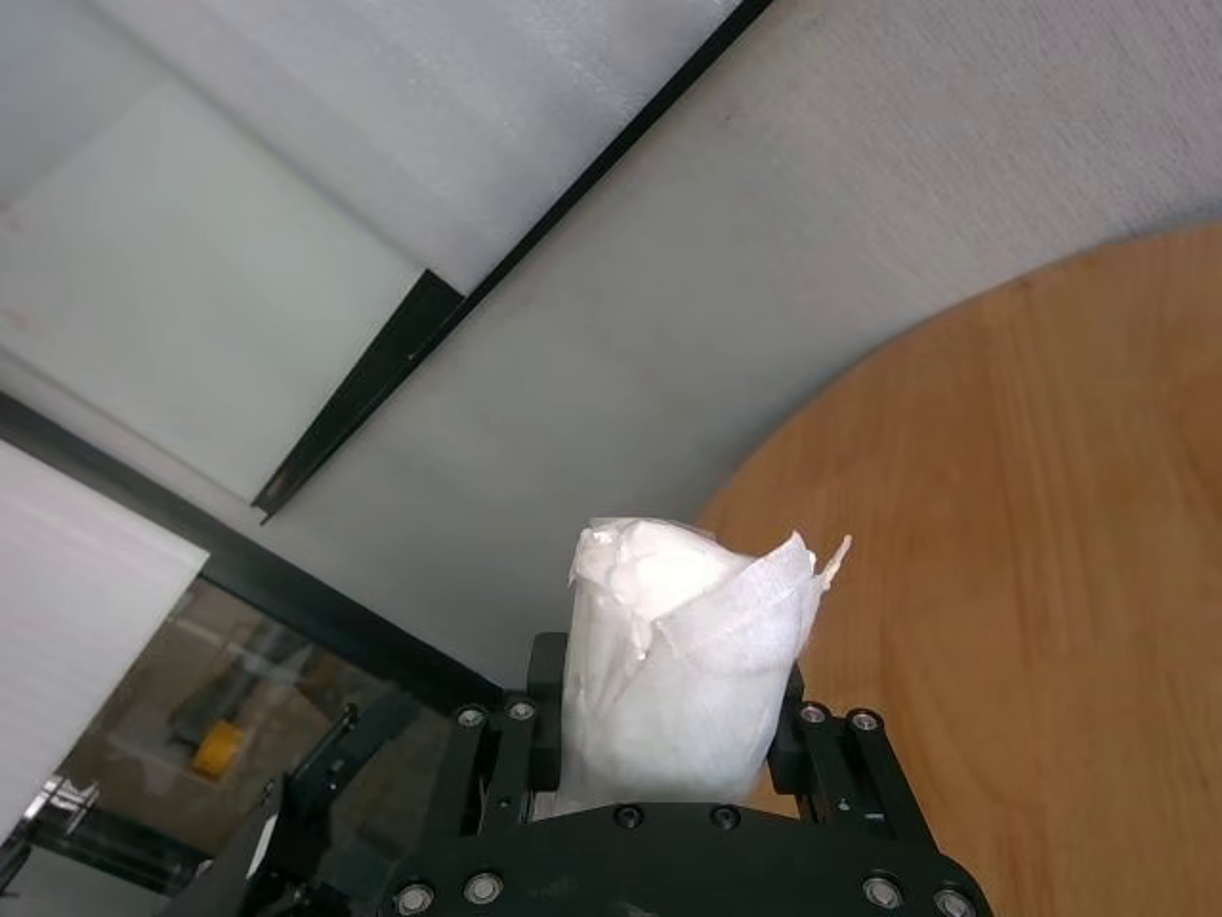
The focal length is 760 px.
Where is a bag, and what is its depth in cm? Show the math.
Location: (674, 660)
Edges: (566, 662), (787, 676)
Apparent span = sqrt((787 - 566)**2 + (676 - 662)**2) = 221 px
Physical span ~ 4.0 cm
Distance = focal length * physical span / apparent span = 760 * 4.0 / 221 = 13.8 cm
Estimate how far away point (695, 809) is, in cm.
11.5
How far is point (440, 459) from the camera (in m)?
1.124
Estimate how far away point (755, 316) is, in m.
0.617
